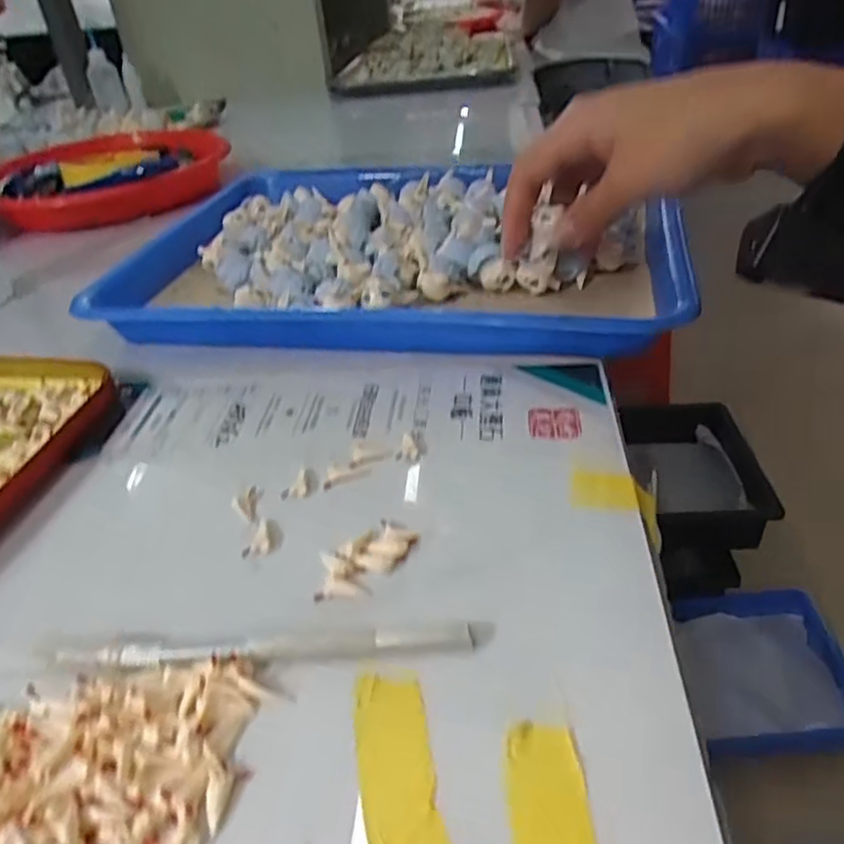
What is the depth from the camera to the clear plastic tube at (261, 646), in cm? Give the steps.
Opposite edges: (52, 656), (474, 635)
Actual size parallel to the image plane ≈ 13.2 cm
Size in pixels = √((474 - 52)² + (656 - 635)²) = 423 px
Focal length ≈ 700 px
Depth = focal length × actual size / size in pixels = 700 × 13.2 / 423 = 21.8 cm
